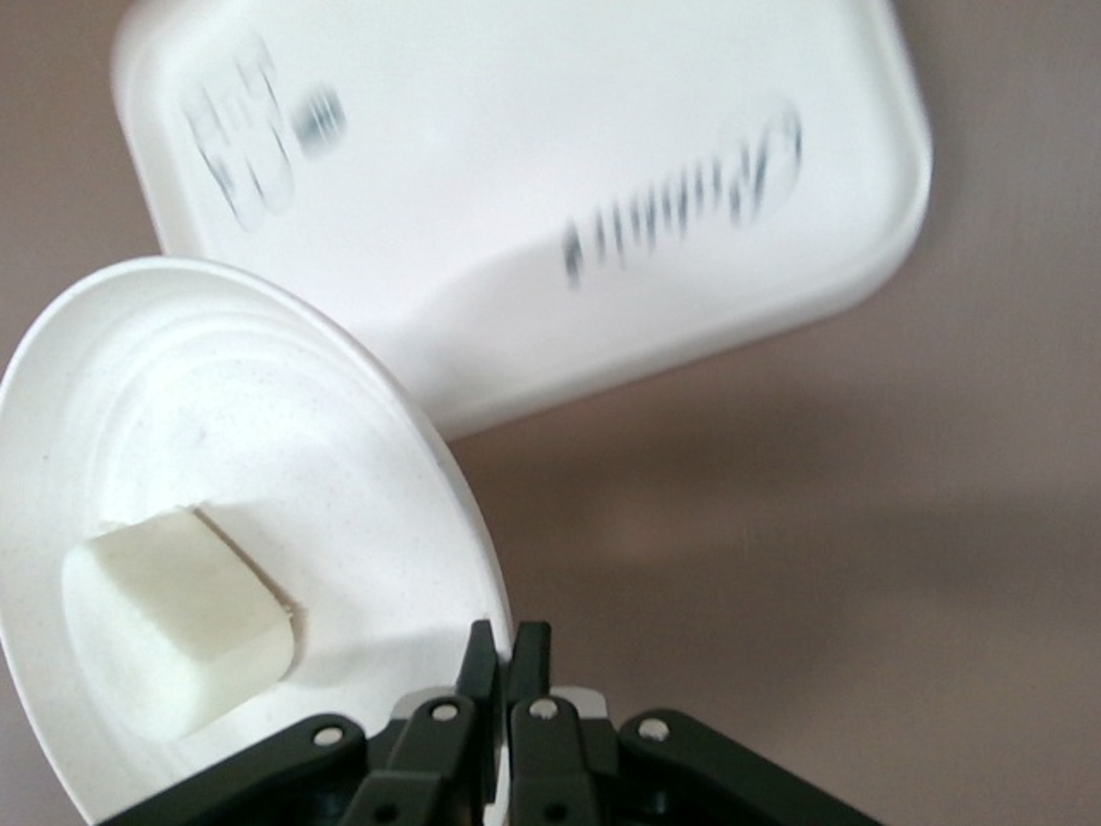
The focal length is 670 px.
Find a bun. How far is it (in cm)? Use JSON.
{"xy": [174, 628], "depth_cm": 17.0}
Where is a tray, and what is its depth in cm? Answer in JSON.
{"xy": [551, 104], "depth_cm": 23.1}
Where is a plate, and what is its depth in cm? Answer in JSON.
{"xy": [329, 432], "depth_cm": 17.5}
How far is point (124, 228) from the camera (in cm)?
34.4
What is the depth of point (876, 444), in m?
0.205
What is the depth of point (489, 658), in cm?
14.0
